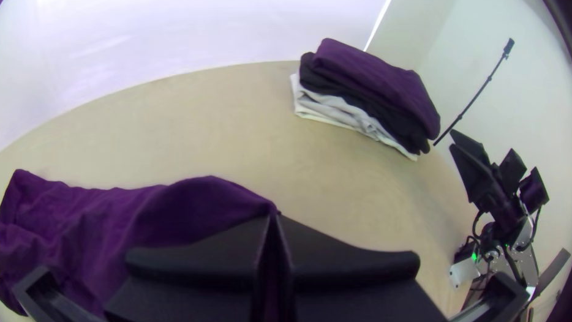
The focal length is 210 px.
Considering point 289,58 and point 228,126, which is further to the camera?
point 289,58

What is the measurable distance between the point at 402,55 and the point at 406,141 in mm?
1170

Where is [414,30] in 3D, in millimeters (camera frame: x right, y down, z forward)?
(874, -867, 1010)

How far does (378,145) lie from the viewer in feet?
1.424

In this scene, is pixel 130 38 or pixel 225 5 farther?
pixel 225 5

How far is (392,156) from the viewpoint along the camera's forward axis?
42.6 centimetres

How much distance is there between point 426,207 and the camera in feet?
1.206

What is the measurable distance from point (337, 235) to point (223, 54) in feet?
1.820

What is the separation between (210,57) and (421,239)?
0.676 meters

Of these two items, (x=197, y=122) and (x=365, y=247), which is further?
(x=197, y=122)

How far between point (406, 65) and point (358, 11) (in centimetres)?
90.7

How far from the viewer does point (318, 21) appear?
62.4 cm

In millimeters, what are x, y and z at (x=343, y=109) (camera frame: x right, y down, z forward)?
(112, -99, 388)

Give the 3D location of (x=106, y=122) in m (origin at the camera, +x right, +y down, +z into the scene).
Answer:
(-0.317, -0.072, 0.270)

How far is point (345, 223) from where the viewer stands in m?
0.293

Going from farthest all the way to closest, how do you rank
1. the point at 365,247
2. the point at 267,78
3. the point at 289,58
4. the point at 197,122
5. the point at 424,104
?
the point at 289,58 > the point at 267,78 > the point at 424,104 > the point at 197,122 > the point at 365,247

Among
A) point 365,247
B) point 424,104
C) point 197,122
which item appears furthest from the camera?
point 424,104

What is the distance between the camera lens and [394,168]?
0.406 metres

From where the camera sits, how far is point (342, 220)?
0.970 feet

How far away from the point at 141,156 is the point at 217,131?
0.422 ft

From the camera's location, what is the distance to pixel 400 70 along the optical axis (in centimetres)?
42.5

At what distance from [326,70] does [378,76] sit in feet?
0.338

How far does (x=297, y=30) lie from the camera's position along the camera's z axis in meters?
0.617
